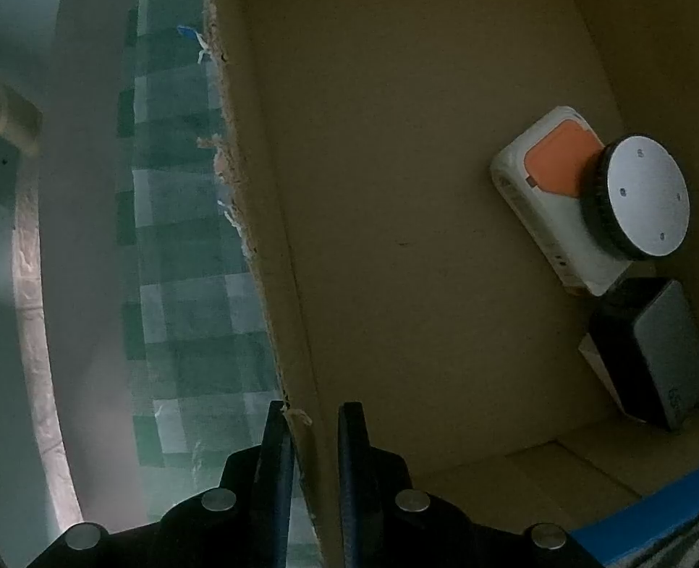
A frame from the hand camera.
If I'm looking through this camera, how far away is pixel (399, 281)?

The camera is separated from pixel (399, 281) by 0.202 m.

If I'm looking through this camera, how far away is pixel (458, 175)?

The camera is separated from pixel (458, 175) by 0.206 m.

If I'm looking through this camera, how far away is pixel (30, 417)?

The camera is separated from pixel (30, 417) by 0.427 m.

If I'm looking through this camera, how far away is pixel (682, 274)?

The camera is separated from pixel (682, 274) by 0.197 m.

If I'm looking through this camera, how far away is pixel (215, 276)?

The camera is separated from pixel (215, 276) by 0.208 m.

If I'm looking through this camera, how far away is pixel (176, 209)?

The camera is separated from pixel (176, 209) by 0.207 m.

